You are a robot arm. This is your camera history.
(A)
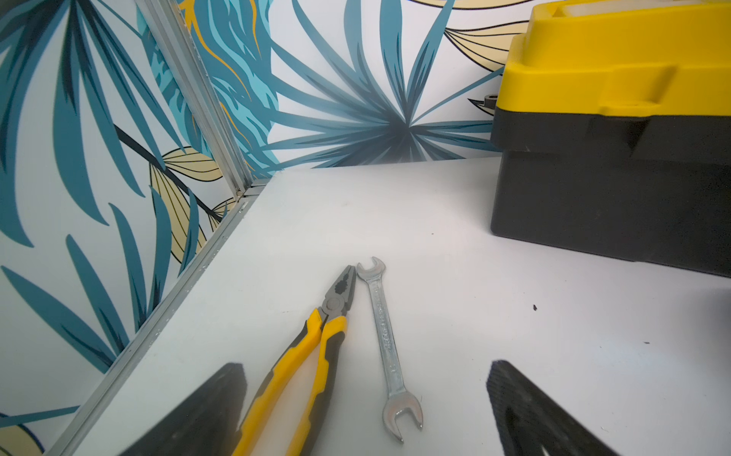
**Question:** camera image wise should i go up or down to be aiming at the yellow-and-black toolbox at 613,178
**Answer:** up

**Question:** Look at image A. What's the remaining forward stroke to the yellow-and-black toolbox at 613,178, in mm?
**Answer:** 127

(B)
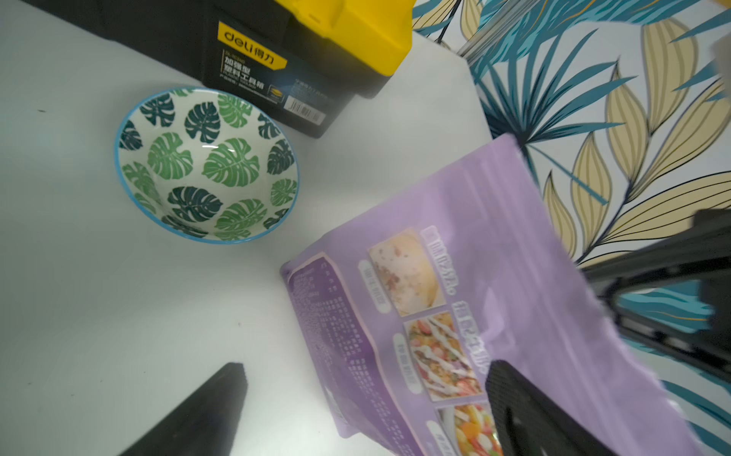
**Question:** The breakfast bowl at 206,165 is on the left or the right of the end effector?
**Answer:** left

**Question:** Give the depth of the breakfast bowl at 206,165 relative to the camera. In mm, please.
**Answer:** 234

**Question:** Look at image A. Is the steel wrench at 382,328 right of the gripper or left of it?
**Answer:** right

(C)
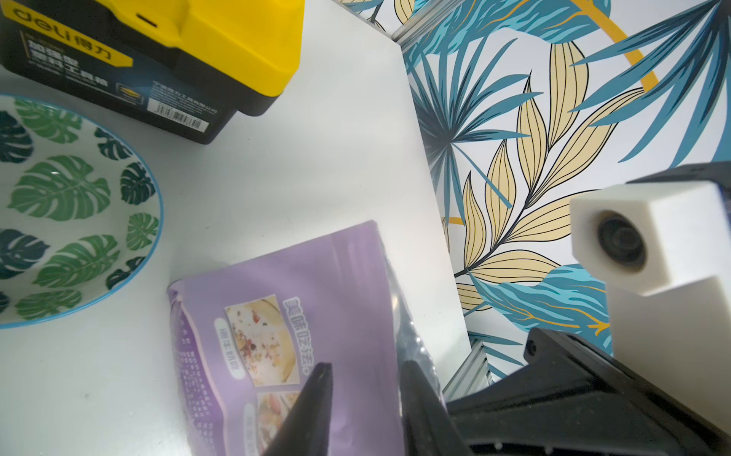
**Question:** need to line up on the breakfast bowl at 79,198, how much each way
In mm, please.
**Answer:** left 211; up 21

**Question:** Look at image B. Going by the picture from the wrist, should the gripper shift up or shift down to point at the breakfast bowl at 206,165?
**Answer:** up

